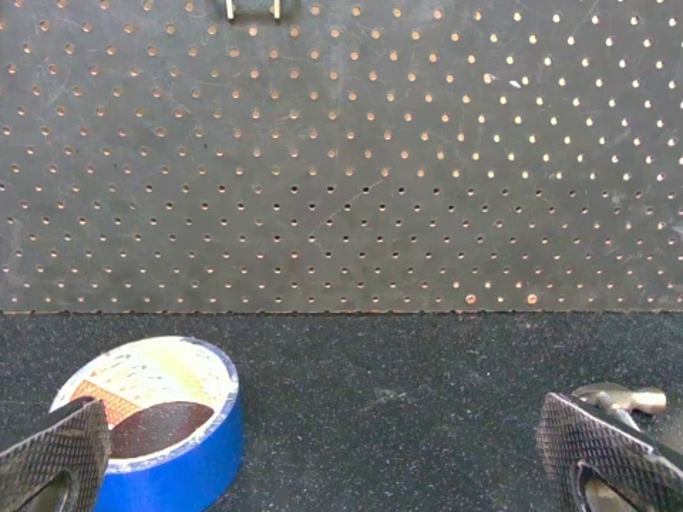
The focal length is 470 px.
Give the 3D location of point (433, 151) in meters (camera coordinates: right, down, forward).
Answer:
(0.064, -0.073, 0.331)

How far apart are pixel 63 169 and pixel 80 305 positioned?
0.110 m

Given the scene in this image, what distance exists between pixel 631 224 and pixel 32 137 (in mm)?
439

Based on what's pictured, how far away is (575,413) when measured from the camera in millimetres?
88

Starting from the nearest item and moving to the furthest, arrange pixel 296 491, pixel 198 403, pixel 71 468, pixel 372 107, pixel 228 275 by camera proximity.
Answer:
pixel 71 468
pixel 296 491
pixel 198 403
pixel 372 107
pixel 228 275

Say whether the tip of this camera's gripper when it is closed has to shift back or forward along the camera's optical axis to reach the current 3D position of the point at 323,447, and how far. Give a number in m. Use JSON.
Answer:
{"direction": "forward", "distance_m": 0.169}

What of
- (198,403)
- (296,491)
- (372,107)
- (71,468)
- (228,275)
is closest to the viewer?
(71,468)

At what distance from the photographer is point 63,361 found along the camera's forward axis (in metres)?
0.317

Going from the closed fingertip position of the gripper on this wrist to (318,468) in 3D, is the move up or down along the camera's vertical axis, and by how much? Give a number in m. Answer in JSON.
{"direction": "down", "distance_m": 0.086}

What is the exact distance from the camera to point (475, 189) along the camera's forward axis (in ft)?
1.129

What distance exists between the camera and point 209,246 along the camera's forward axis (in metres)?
0.349

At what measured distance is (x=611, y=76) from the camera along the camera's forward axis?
1.042 ft

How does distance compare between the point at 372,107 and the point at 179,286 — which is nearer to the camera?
the point at 372,107

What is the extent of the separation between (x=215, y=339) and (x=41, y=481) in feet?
0.917

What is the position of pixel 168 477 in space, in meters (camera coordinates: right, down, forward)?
(-0.078, 0.100, 0.205)

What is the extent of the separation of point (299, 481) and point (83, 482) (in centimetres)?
18.4

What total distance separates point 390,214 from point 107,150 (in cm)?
20.5

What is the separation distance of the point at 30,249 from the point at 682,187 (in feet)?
1.606

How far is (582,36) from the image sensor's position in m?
0.307

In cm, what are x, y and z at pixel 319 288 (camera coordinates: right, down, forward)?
(-1.8, 2.5, 36.9)

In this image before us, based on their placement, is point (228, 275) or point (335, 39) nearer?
point (335, 39)

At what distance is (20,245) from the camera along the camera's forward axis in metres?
0.339

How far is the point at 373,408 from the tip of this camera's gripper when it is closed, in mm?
208

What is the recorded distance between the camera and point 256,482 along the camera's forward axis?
24.7 cm

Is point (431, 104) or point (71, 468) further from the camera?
point (431, 104)

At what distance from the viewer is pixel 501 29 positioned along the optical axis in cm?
30.2

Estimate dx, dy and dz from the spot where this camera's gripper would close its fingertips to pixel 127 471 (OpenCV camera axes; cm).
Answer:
(-8.8, 6.1, 9.5)
